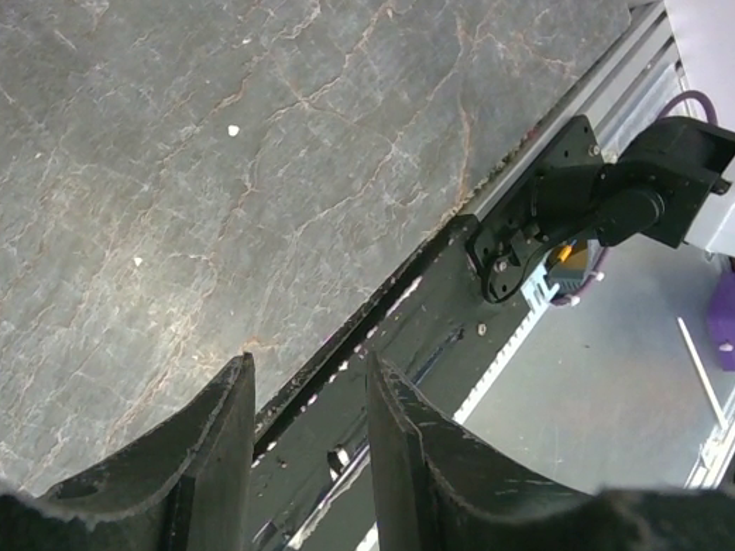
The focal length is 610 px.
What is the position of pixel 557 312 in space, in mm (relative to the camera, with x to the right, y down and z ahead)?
(177, 35, 588)

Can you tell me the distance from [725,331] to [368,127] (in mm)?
589

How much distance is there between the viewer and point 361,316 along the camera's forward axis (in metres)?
0.436

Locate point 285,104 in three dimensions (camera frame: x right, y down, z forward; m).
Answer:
(-0.053, -0.108, 0.388)

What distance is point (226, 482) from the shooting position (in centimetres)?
9.0

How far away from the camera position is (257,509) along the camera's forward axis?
384 millimetres

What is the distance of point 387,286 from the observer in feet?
1.481

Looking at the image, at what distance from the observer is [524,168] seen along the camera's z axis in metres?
0.543

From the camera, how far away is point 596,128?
0.614 metres

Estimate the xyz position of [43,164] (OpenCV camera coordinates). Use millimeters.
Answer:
(-164, -56, 296)

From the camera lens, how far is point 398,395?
11.4 centimetres

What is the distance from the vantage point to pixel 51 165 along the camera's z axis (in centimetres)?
29.9

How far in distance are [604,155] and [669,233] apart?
0.610ft

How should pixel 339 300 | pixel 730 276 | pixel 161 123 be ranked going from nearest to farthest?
1. pixel 161 123
2. pixel 339 300
3. pixel 730 276

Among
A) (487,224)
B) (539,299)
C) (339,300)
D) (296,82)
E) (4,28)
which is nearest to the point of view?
(4,28)

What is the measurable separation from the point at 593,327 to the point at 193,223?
43.3 centimetres

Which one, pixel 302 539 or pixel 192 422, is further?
pixel 302 539

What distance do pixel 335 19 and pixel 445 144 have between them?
129 mm

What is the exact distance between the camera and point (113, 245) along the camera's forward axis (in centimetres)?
32.0

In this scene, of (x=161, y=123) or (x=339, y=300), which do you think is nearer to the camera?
(x=161, y=123)

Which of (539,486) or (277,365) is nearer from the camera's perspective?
(539,486)

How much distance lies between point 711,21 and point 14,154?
68.6 cm

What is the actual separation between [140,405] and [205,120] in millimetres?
168
